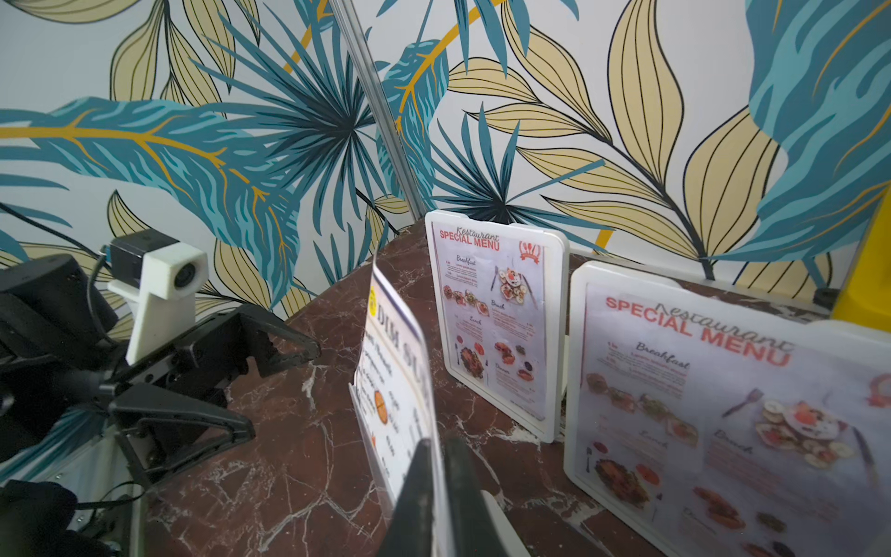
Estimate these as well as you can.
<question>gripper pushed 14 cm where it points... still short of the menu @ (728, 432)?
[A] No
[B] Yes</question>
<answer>A</answer>
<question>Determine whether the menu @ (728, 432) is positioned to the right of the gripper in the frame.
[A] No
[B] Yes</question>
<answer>B</answer>
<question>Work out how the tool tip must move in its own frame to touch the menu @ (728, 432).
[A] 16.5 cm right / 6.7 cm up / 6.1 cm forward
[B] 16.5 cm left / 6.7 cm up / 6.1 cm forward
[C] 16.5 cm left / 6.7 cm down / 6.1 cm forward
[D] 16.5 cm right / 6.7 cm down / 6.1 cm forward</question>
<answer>D</answer>
